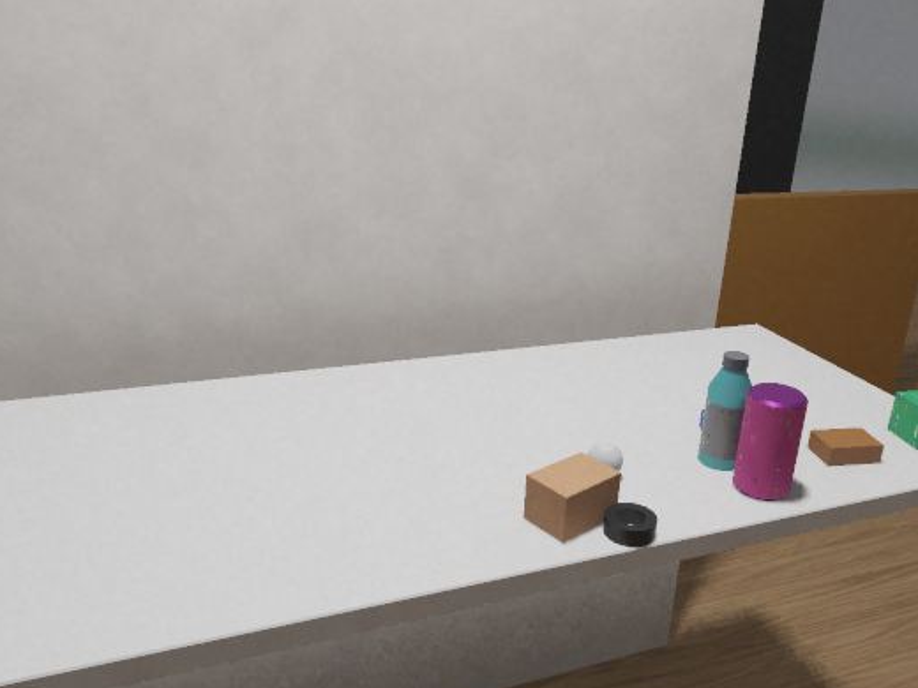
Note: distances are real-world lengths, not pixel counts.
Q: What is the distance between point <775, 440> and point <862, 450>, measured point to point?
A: about 18.9 centimetres
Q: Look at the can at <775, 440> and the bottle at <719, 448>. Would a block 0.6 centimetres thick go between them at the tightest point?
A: yep
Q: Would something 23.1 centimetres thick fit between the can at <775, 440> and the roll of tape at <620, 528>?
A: nope
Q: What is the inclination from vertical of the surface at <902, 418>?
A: about 0°
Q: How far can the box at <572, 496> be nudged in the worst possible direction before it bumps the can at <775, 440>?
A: about 16.0 centimetres
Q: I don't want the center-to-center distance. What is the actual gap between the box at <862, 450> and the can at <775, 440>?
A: about 8.3 centimetres
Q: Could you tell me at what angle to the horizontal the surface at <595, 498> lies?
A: about 90°
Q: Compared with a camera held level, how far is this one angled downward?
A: about 21°
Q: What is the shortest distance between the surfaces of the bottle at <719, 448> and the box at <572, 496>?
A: about 17.2 centimetres
